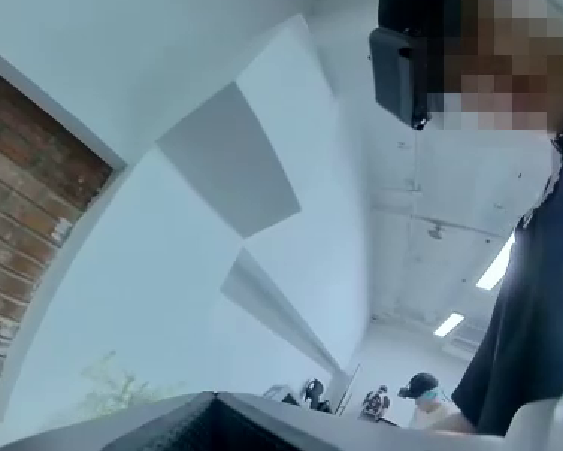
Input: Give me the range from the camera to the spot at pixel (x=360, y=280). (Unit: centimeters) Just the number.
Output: 284.7
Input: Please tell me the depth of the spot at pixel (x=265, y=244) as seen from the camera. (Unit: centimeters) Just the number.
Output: 89.4
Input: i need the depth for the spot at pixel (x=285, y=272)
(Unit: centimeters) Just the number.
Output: 107.7
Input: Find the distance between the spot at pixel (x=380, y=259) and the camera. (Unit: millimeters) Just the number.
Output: 3458
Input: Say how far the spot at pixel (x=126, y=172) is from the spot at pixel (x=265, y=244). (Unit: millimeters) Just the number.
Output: 579
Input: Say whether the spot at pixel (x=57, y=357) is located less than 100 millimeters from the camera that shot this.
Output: No.
